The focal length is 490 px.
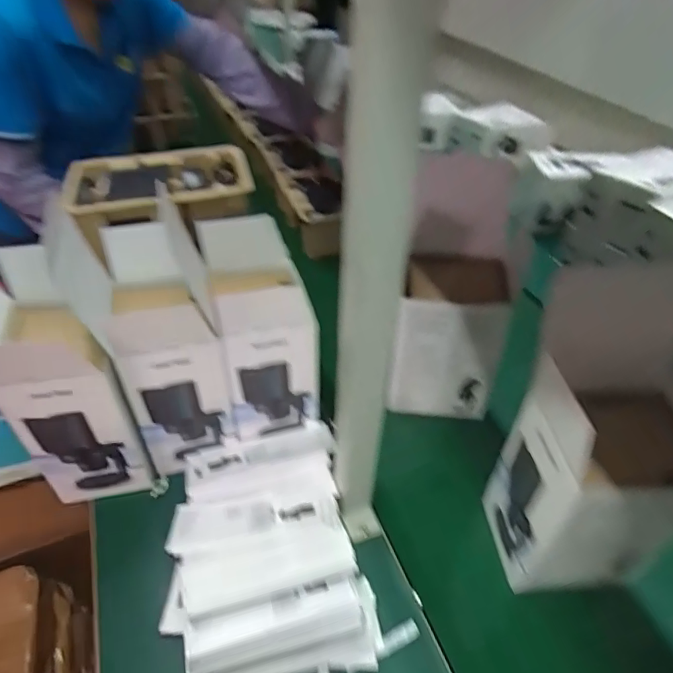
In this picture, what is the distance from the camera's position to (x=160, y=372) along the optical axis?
56.2cm

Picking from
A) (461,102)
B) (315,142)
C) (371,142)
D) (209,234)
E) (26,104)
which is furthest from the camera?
(461,102)

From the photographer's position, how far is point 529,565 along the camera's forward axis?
21.72 inches

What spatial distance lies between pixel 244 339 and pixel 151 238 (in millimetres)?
193

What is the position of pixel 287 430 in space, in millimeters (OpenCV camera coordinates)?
(-71, 137, 709)

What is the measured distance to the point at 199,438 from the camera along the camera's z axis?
67.2cm

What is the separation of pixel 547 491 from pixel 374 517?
24.4 cm

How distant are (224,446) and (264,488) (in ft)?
0.311

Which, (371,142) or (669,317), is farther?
(669,317)

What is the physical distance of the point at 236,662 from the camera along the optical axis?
502mm

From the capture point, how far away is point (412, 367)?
0.740 meters

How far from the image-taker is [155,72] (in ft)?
3.930

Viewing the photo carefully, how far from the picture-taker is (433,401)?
776 mm

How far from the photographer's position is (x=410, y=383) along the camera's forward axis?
767mm

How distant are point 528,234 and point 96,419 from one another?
3.365 ft

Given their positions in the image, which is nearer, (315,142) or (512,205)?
(512,205)

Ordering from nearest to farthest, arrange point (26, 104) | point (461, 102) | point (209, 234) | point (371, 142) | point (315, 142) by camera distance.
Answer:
point (371, 142), point (209, 234), point (26, 104), point (315, 142), point (461, 102)

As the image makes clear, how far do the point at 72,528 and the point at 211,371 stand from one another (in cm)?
65.1

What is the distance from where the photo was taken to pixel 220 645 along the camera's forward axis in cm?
49.0

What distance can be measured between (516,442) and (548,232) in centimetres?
74.8

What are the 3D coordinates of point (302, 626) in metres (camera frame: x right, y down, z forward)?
(-0.036, 0.304, 0.514)

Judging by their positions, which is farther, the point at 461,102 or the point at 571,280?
the point at 461,102

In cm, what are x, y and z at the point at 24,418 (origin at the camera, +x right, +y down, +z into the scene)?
(-34.1, 9.0, 53.6)
